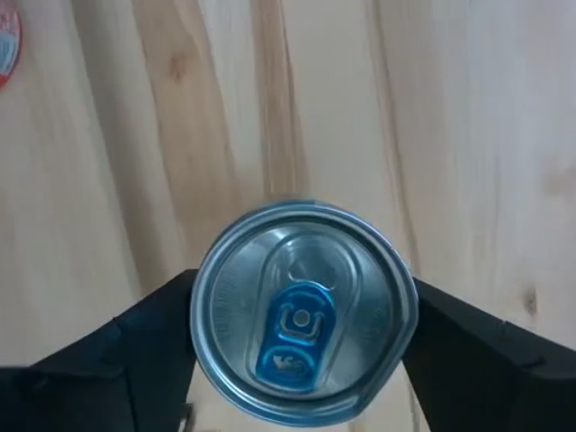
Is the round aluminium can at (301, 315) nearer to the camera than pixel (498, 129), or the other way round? The round aluminium can at (301, 315).
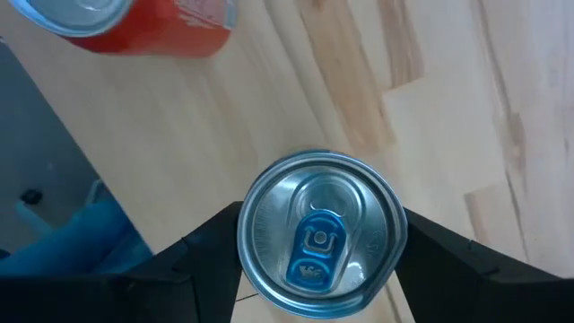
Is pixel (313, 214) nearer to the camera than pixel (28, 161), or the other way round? Pixel (313, 214).
